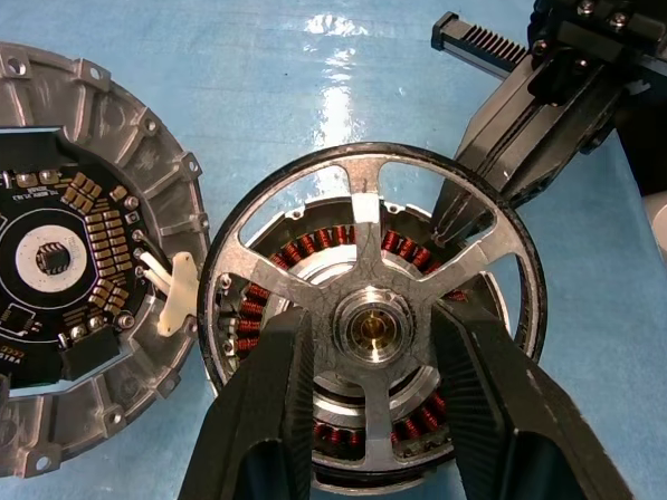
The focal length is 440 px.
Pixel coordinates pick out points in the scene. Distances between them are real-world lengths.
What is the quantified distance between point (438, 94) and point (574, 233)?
3.80 inches

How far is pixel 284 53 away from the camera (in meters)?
0.241

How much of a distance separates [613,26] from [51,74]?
0.151 metres

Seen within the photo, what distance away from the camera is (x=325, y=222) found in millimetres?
144

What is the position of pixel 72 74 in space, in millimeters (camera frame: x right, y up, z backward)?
(-68, 46, -113)

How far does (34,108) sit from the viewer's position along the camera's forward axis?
0.107 metres

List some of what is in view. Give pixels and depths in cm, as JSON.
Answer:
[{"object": "spoked rotor", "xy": [371, 321], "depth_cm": 9.7}]

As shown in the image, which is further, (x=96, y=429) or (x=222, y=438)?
(x=96, y=429)

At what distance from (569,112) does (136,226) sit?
5.39 inches

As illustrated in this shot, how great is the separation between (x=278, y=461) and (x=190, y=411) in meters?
0.113

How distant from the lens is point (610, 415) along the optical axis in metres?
0.161

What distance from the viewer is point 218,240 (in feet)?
0.333

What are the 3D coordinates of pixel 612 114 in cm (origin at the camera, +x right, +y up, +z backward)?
(8.9, 4.3, -14.0)

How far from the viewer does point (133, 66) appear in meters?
0.236

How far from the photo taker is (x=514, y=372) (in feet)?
0.224

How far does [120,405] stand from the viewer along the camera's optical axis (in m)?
0.116

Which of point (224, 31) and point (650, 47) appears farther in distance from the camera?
point (224, 31)

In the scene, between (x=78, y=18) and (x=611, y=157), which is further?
(x=78, y=18)
